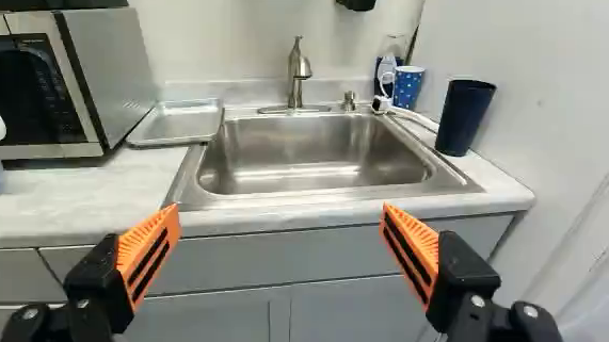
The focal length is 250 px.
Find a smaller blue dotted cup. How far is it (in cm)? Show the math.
Position in the image: (407, 86)
Edge pixels: (405, 107), (410, 66)
Apparent size = sqrt((410 - 405)^2 + (107 - 66)^2) = 41 px
Real size ≈ 13.1 cm
Depth = focal length * real size / apparent size = 250 * 13.1 / 41 = 79.9 cm
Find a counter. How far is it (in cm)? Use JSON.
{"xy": [98, 194], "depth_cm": 50.6}
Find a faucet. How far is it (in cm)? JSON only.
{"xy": [298, 75], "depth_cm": 64.0}
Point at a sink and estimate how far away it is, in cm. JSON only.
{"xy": [310, 155], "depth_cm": 91.3}
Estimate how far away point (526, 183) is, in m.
0.51
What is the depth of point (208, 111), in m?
0.90
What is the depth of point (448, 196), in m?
0.49
